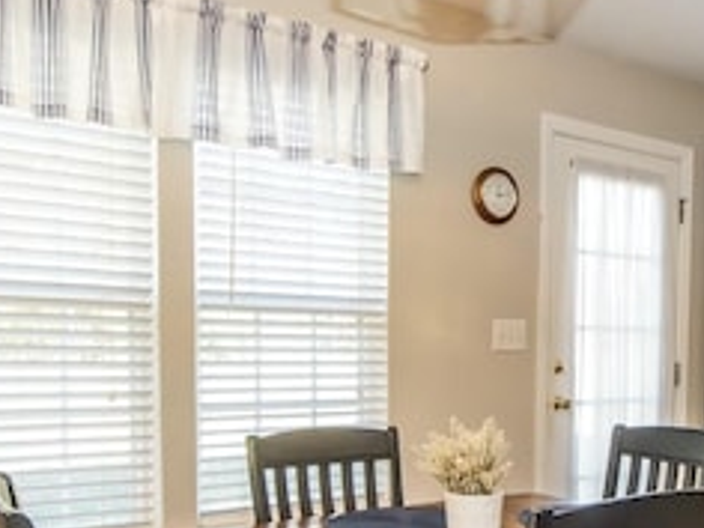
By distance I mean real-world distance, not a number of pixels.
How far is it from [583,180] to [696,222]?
30.9 inches

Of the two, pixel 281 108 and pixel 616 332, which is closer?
pixel 281 108

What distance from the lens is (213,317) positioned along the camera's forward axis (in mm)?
2930

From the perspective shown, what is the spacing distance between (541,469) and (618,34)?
72.3 inches

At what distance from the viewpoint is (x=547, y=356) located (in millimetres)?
3573

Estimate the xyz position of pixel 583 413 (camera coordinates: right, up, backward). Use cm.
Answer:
(102, -66, -370)

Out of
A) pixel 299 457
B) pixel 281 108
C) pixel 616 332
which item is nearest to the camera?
pixel 299 457

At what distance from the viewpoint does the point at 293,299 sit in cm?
303

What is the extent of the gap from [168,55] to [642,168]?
215 centimetres

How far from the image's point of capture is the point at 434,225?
3.30 meters

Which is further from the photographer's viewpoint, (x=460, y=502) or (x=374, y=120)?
(x=374, y=120)

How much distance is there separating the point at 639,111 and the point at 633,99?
6cm

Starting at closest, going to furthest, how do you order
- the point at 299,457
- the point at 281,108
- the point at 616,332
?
the point at 299,457 → the point at 281,108 → the point at 616,332

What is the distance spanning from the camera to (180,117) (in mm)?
2852

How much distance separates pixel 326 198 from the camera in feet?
10.2

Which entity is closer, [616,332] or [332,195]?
[332,195]

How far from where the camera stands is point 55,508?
2.69 m

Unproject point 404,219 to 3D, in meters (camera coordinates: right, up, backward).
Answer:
(0.21, 0.15, -3.24)

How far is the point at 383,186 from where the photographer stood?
3.20m

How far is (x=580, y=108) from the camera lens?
3722 mm

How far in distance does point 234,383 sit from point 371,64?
3.88ft

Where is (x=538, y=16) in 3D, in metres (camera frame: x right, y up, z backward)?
(0.74, 0.94, -3.40)

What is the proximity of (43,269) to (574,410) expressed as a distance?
84.0 inches
